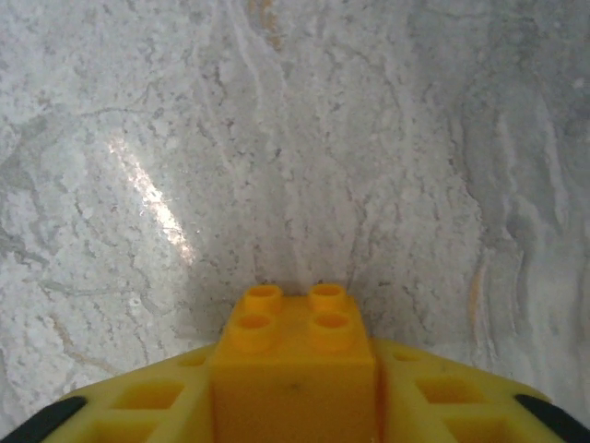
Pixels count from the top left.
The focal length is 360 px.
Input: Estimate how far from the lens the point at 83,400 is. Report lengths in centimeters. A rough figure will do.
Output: 6 centimeters
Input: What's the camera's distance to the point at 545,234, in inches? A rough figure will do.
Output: 4 inches
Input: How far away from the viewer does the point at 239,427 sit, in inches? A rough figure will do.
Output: 3 inches
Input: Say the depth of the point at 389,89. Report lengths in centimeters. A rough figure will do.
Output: 9 centimeters
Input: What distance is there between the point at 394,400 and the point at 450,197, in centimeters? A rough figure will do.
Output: 5 centimeters
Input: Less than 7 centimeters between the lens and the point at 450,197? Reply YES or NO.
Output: NO
